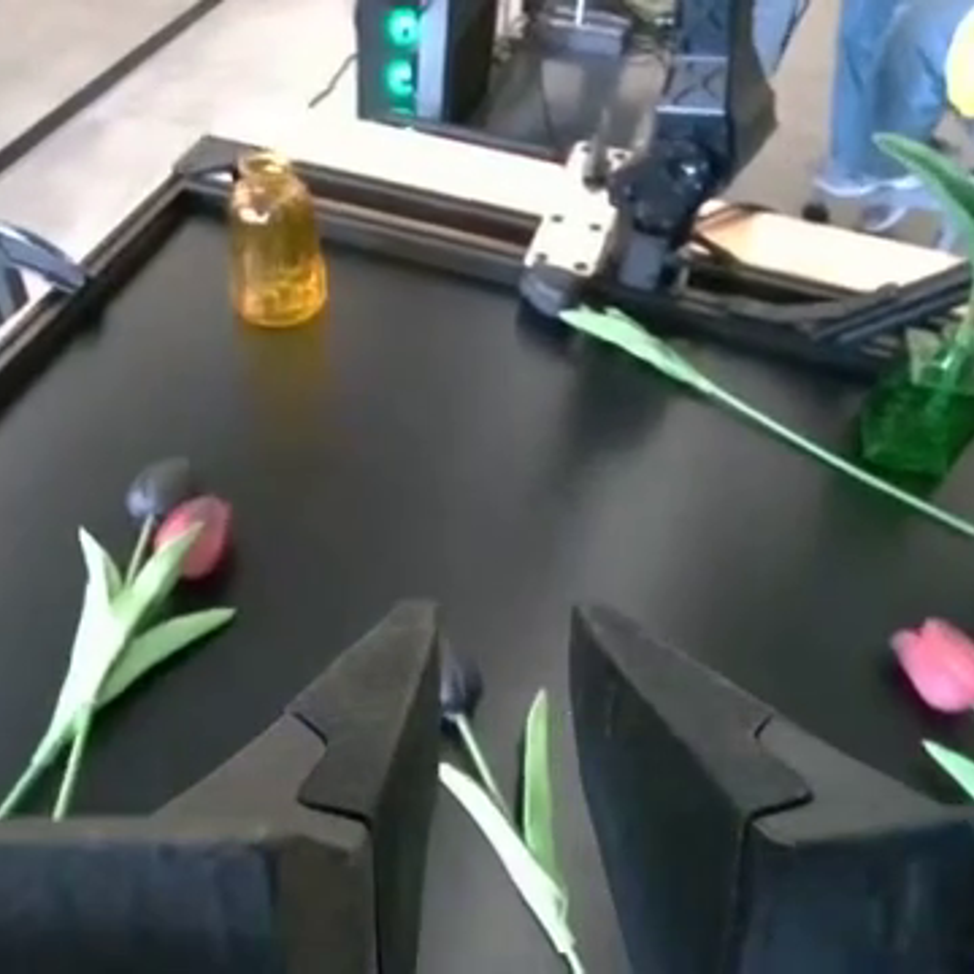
Q: A crop window is centered on the pink tulip at 948,664. To re-center it on the dark tulip at 166,482, which way should it slide, right or left?
A: left
Q: If a person has spotted the dark tulip at 166,482, is looking leftward in the picture the right advice for finding the pink tulip at 948,664?
A: no
